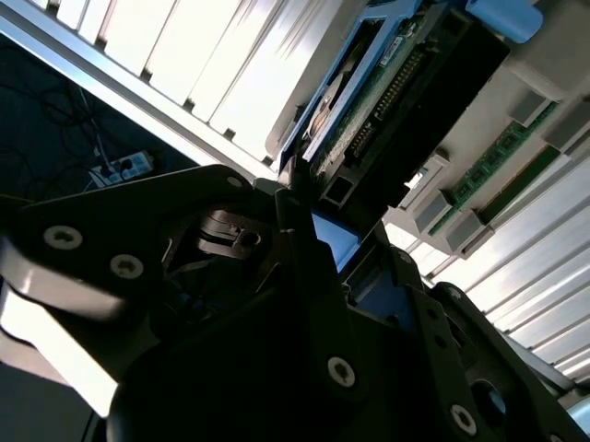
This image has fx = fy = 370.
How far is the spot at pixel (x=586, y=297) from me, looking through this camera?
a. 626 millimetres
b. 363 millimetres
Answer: b.
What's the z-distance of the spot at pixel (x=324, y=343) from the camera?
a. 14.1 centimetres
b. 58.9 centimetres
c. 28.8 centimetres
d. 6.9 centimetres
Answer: d.
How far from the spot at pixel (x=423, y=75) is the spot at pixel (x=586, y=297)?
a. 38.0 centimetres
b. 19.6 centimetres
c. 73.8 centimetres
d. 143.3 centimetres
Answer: a.
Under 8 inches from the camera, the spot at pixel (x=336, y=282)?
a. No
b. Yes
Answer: b.
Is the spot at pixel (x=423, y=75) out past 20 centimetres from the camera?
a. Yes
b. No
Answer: b.
